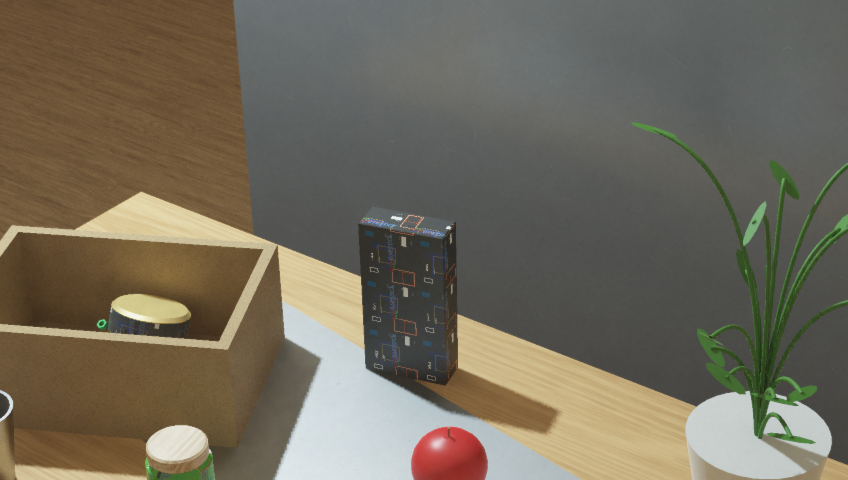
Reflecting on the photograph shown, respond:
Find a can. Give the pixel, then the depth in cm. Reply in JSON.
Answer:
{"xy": [149, 316], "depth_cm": 179.9}

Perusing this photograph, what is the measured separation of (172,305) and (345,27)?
47.6 cm

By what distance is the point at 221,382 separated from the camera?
1.691m

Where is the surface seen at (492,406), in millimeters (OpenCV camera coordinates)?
(71, 172, 1780)

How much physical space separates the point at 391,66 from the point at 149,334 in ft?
1.684

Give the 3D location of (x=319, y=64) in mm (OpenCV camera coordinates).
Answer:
(-134, -224, 2197)

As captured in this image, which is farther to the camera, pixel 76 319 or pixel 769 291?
pixel 76 319

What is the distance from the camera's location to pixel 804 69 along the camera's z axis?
5.796 ft

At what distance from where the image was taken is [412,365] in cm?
181.6

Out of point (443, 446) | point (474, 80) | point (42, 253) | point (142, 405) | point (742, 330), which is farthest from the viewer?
point (474, 80)

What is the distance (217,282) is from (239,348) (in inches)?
6.57

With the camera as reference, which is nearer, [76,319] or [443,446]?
[443,446]

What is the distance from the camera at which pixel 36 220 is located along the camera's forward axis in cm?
387.5

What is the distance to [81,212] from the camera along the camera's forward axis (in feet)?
12.799

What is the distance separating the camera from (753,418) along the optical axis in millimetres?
1532

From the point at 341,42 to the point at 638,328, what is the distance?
51.4 centimetres

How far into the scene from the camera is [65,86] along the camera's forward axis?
4470 mm

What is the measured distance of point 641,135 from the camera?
1932mm
